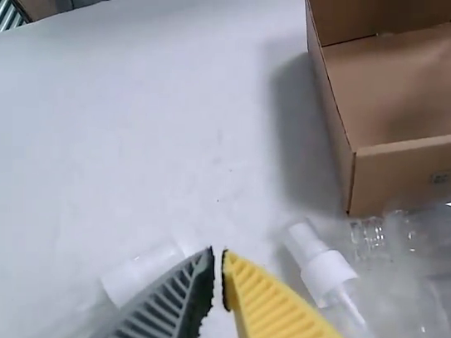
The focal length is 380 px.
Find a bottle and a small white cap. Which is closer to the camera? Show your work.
Bottle: at (381, 324), depth ~ 16.2 cm
Small white cap: at (126, 280), depth ~ 18.9 cm
Depths: 16.2 < 18.9
Closer to the camera: bottle
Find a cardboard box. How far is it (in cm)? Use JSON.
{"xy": [414, 101], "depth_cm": 22.5}
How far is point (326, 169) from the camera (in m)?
0.214
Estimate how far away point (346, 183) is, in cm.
17.7
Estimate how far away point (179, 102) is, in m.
0.263
